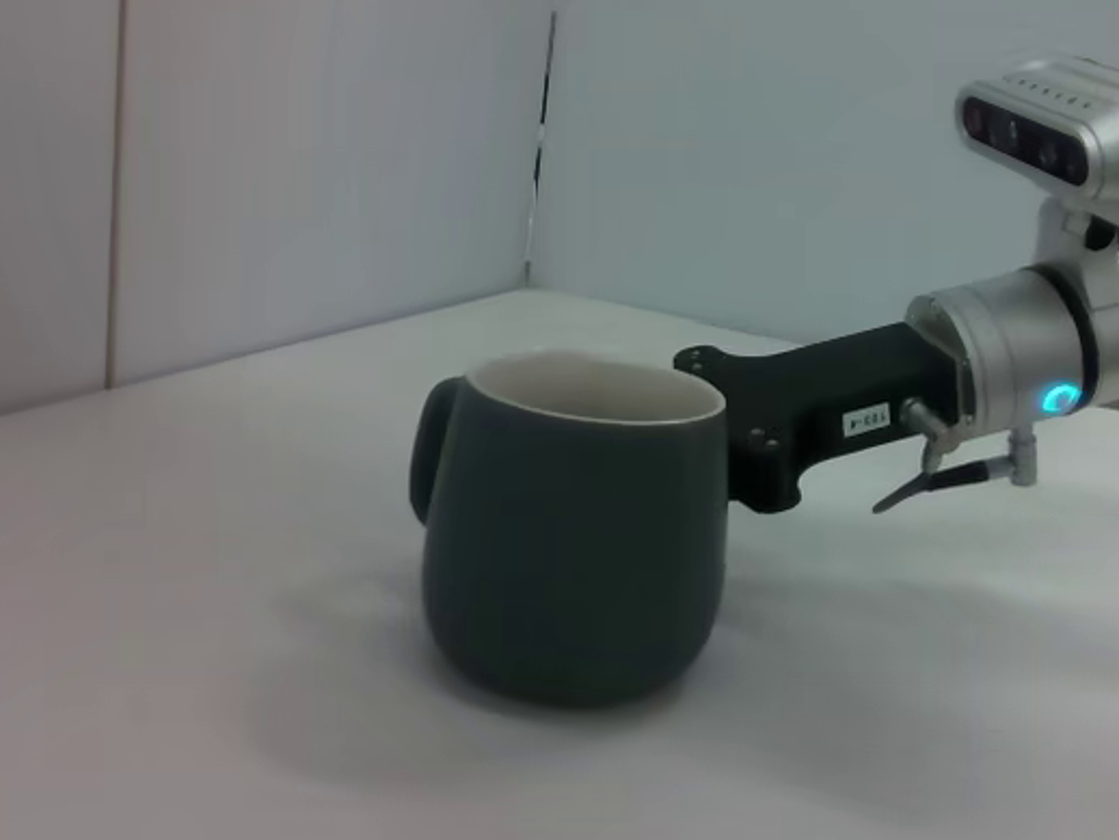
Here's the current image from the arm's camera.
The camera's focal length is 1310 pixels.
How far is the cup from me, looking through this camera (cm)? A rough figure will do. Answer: 38
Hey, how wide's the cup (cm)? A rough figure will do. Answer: 9
